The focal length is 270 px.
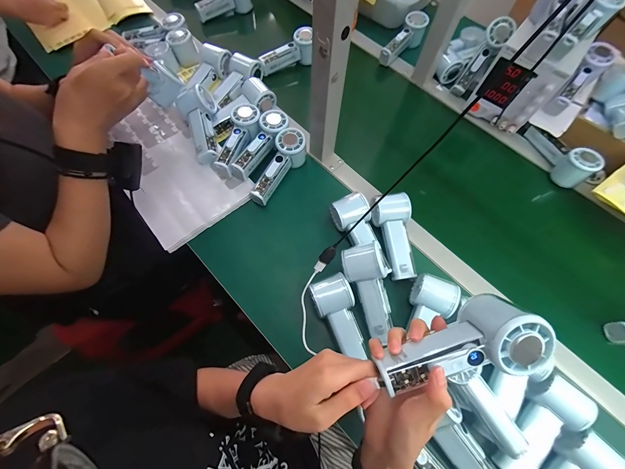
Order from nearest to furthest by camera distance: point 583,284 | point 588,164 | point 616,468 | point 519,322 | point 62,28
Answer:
point 519,322, point 616,468, point 588,164, point 583,284, point 62,28

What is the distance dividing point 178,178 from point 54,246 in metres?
0.22

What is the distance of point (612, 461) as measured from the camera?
0.33 metres

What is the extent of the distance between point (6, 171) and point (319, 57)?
413mm

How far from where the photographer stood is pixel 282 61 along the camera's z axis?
0.66 m

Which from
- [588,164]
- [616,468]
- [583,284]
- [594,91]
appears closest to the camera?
[616,468]

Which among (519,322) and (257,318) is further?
(257,318)

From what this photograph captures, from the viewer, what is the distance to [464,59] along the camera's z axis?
634 mm

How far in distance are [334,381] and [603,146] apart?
0.72m

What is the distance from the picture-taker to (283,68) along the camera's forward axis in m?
0.67

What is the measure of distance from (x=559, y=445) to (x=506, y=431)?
8.6cm

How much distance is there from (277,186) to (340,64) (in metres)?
0.23

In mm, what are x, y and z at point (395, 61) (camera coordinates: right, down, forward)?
(213, -446, 682)

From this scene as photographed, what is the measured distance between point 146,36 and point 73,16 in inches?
10.62

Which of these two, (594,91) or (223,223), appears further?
(594,91)

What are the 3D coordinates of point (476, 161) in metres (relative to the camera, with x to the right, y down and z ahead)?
(0.432, -0.194, 0.701)

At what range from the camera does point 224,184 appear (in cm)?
52.2

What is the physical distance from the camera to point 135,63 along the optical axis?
350 millimetres

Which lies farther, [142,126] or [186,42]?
[186,42]

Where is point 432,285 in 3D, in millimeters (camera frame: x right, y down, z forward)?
(183, 78, 406)

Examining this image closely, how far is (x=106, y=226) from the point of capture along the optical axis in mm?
409

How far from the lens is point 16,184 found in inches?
13.01

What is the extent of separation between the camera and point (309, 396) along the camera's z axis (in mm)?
246
